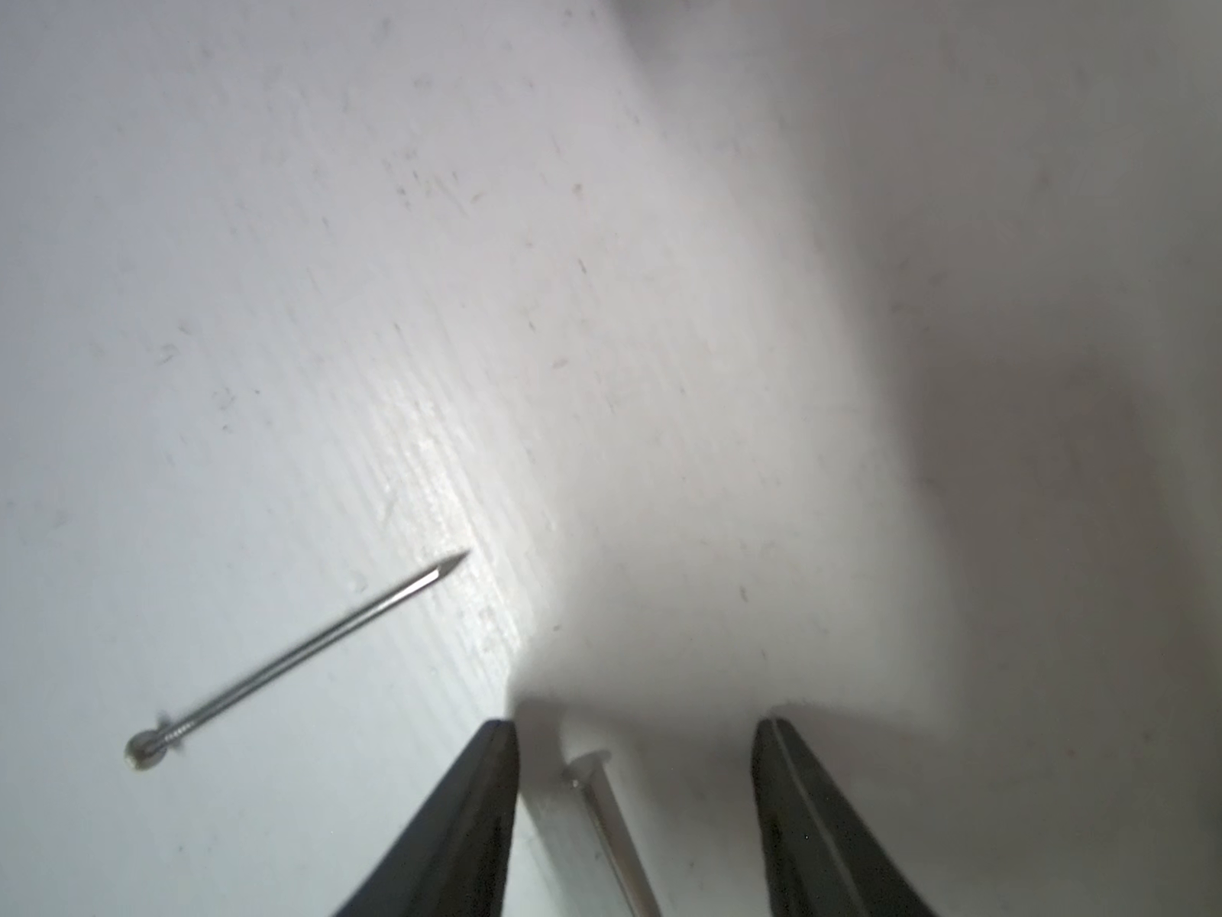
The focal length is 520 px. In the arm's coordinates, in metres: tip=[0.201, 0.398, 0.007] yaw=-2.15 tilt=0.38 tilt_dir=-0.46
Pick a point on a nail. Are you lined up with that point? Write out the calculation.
Nail: pixel (606, 818)
Spot straight below the gripper: (635, 746)
Offset right in the picture: about -0.004 m
Offset up in the picture: about -0.010 m
Picture right, in the arm's axes = (cos(yaw), sin(yaw)) = (cos(-2.15), sin(-2.15)) = (-0.547, -0.837)
Picture up, in the arm's axes = (-sin(yaw), cos(yaw)) = (0.837, -0.547)
Move = offset right * picture right + offset up * picture up = -0.004 * (-0.547, -0.837) + (-0.010) * (0.837, -0.547) = (-0.006, 0.009) m
Target = tip + move = (0.201, 0.398) + (-0.006, 0.009) = (0.195, 0.407) m
Length of the move = sqrt((-0.006)^2 + 0.009^2) = 0.011 m
Lined up (within 0.02 m)? 0.011 < 0.02, so yes
